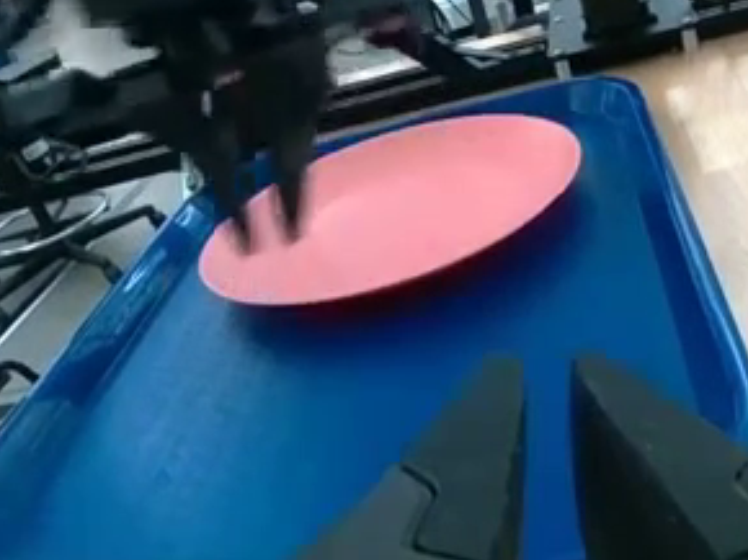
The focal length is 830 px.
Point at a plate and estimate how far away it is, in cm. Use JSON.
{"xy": [421, 194], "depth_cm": 57.4}
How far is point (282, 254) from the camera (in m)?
0.546
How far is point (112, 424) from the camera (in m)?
0.434
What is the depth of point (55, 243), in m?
3.236
